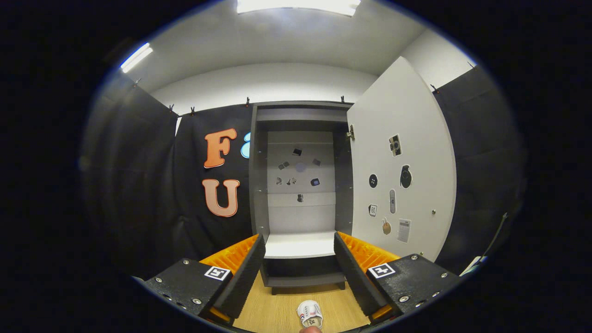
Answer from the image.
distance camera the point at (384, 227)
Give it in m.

0.292 m

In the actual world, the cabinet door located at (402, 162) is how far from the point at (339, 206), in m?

0.492 m

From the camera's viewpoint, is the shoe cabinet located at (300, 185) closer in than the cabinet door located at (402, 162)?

no

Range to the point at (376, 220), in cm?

33.0 cm

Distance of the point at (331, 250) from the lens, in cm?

48.8 cm

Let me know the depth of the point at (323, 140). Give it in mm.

799 mm

